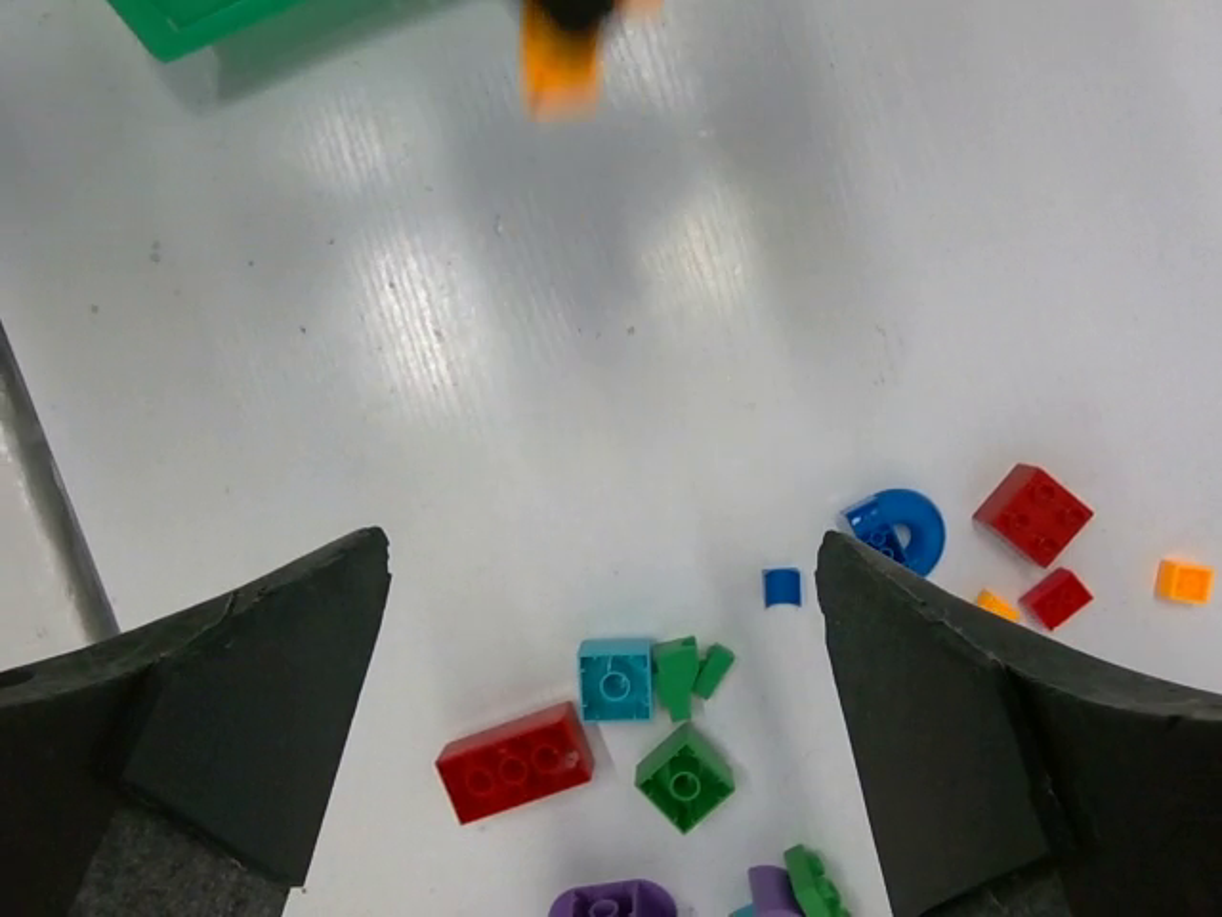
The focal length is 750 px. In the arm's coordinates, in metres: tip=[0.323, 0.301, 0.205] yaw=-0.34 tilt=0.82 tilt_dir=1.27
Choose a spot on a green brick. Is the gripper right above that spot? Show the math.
Green brick: at (684, 778)
Spot straight below the gripper: (636, 470)
Error right in the picture ≈ 0.022 m
Error up in the picture ≈ -0.137 m
Picture right, in the arm's axes = (cos(yaw), sin(yaw)) = (cos(-0.34), sin(-0.34)) = (0.943, -0.333)
Picture up, in the arm's axes = (-sin(yaw), cos(yaw)) = (0.333, 0.943)
Move = error right × picture right + error up × picture up = 0.022 × (0.943, -0.333) + (-0.137) × (0.333, 0.943) = (-0.025, -0.137) m
Goal = tip + move = (0.323, 0.301) + (-0.025, -0.137) = (0.298, 0.164) m
Distance to move = √((-0.025)² + (-0.137)²) = 0.139 m
Lined up (within 0.02 m)? 0.139 ≥ 0.02, so no
